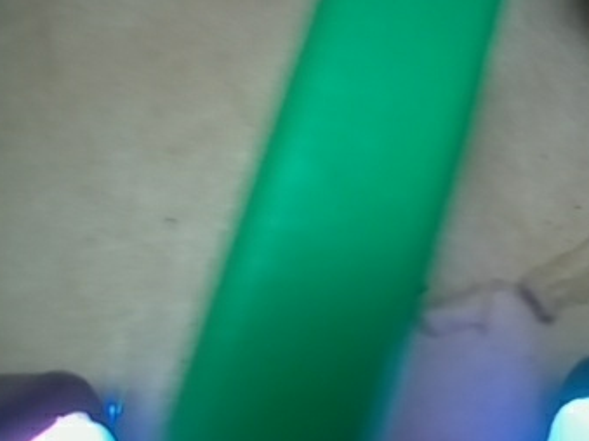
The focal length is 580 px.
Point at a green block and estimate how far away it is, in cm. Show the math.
Position in the image: (324, 278)
Edges: (237, 235), (417, 295)
Apparent size = sqrt((417 - 237)^2 + (295 - 235)^2) = 190 px
Actual size: about 1.4 cm
Depth = focal length * actual size / apparent size = 580 * 1.4 / 190 = 4.3 cm
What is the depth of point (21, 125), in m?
0.07
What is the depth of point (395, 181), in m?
0.04
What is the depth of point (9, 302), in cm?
6.7
